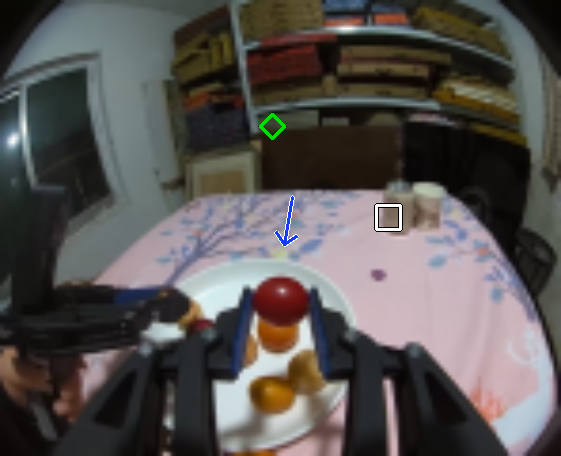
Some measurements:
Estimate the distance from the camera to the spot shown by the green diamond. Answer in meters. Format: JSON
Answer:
{"value_m": 1.259}
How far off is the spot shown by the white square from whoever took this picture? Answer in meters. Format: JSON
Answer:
{"value_m": 0.379}
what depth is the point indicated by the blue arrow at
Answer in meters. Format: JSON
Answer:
{"value_m": 0.407}
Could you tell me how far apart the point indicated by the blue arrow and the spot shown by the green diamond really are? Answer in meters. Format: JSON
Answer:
{"value_m": 1.126}
